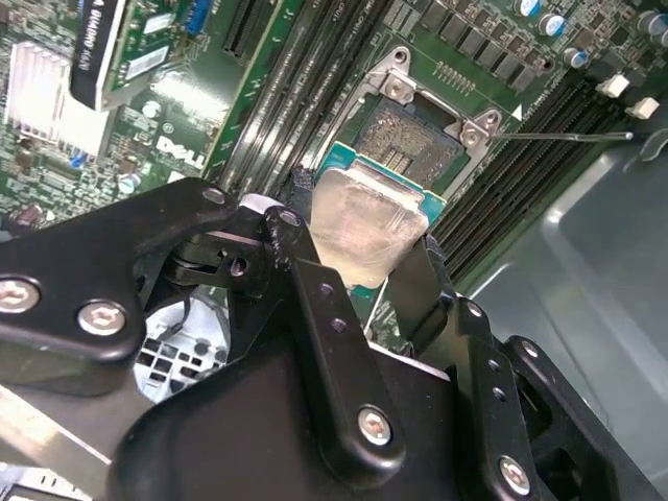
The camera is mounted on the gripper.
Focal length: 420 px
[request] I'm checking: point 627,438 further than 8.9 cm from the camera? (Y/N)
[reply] Y
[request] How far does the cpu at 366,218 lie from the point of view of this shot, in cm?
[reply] About 14.2 cm from the camera.
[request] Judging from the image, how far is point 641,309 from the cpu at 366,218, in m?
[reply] 0.122 m or so.
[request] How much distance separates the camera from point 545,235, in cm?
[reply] Point 545,235 sits about 23.1 cm away.
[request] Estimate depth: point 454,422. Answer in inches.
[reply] About 3.2 in.
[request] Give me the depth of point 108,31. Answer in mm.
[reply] 123 mm or so.
